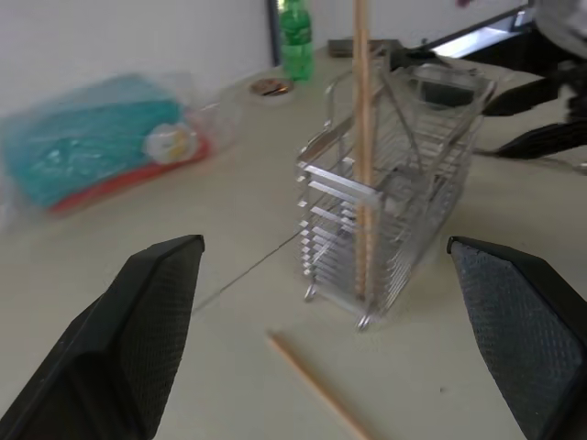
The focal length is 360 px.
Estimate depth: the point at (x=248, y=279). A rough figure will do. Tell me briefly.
Approximately 14 inches.
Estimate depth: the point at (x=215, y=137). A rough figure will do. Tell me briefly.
Approximately 21 inches.
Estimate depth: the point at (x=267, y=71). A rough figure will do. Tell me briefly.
Approximately 29 inches.
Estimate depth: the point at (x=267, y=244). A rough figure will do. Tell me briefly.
Approximately 15 inches.
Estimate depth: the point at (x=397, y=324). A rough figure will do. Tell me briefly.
Approximately 12 inches.
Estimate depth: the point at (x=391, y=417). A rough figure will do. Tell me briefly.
Approximately 10 inches.
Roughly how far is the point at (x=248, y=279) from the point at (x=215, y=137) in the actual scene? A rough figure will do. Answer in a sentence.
I'd say 10 inches.
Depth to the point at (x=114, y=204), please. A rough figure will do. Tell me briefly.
Approximately 18 inches.
